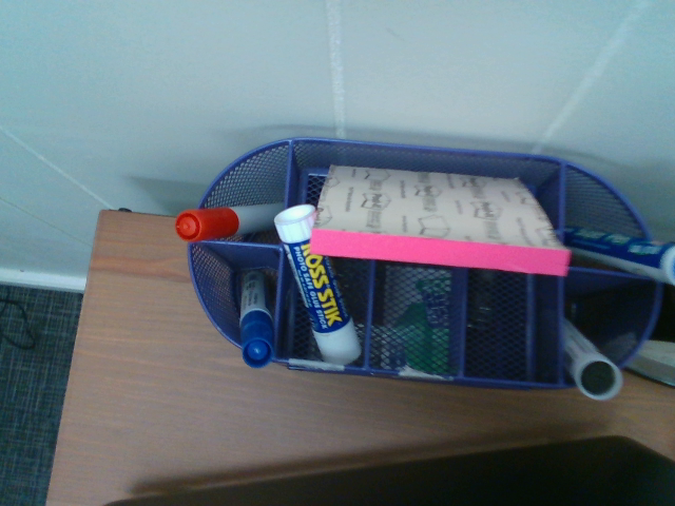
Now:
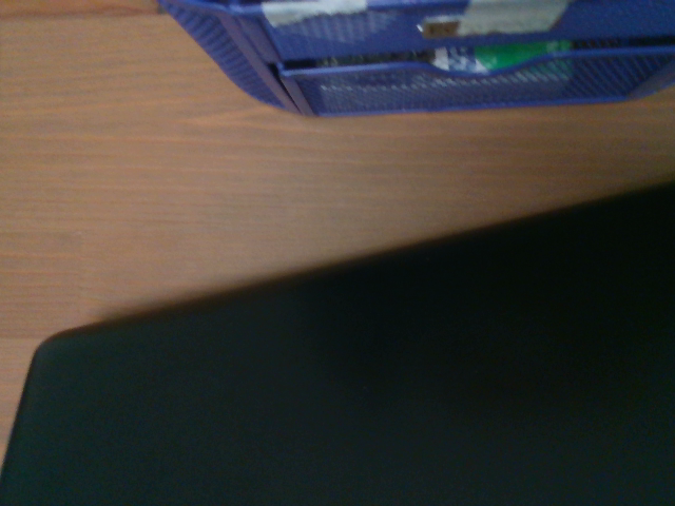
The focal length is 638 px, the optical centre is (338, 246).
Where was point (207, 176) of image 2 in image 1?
[224, 400]
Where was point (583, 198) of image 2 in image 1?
[472, 450]
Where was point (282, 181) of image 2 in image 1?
[275, 411]
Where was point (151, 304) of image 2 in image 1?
[170, 488]
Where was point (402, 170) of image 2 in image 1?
[357, 413]
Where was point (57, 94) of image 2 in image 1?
[129, 330]
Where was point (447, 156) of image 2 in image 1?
[388, 408]
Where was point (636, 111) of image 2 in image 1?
[510, 396]
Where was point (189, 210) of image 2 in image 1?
[207, 423]
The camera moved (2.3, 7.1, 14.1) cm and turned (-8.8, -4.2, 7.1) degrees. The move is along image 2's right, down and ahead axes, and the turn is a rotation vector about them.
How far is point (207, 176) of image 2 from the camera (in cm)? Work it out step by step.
Match in image 1: (224, 400)
Lens distortion: small
Corrected for the turn = (224, 400) rotated by (8.8, 4.2, -7.1) degrees = (287, 308)
Shift in y = 308 - 176 = 132 px
Pixels from centre = 308 - 246 = 62 px
Depth = (focal length * move down - pixels from centre * move ahead) / shift = (638 * 7.1 - 62 * 14.1) / 132 = (4529.8 - 874.2) / 132 = 3655.6 / 132 = 27.7 cm
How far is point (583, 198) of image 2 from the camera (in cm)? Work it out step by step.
Match in image 1: (472, 450)
Lens distortion: small
Corrected for the turn = (472, 450) rotated by (8.8, 4.2, -7.1) degrees = (534, 329)
Shift in y = 329 - 198 = 131 px
Pixels from centre = 329 - 246 = 83 px
Depth = (focal length * move down - pixels from centre * move ahead) / shift = (638 * 7.1 - 83 * 14.1) / 131 = (4529.8 - 1170.3) / 131 = 3359.5 / 131 = 25.6 cm
